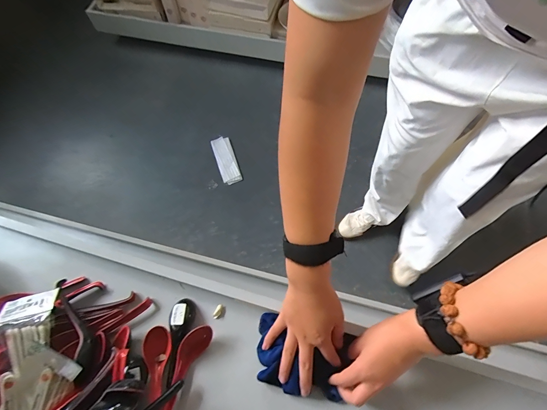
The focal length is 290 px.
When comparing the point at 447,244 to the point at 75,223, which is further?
the point at 75,223

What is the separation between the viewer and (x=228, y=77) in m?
1.36

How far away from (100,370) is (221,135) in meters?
1.08

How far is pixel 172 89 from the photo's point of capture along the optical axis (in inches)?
51.46

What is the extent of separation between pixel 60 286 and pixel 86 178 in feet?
2.94

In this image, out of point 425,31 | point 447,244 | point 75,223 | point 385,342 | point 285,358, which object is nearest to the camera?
point 385,342

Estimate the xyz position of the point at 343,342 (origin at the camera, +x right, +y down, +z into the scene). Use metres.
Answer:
(0.106, 0.208, 0.433)

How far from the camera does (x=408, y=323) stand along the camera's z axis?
0.35m

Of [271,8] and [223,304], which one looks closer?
[223,304]

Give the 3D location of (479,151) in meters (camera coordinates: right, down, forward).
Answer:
(0.400, -0.105, 0.558)

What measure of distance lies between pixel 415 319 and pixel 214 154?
1.09 m

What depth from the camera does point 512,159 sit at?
471 millimetres

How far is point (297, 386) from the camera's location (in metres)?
0.42

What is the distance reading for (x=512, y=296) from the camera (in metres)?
0.27

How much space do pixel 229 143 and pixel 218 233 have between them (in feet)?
1.39

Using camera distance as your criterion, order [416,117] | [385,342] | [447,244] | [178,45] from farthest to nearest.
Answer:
[178,45] → [447,244] → [416,117] → [385,342]

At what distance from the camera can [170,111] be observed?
128.0cm

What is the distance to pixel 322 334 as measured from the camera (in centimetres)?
38.5

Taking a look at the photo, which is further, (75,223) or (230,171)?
(230,171)

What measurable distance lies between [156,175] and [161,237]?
1.000 ft

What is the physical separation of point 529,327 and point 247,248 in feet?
3.00

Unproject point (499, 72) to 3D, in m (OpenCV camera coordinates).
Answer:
(0.363, -0.213, 0.461)

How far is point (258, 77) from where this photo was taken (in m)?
1.39
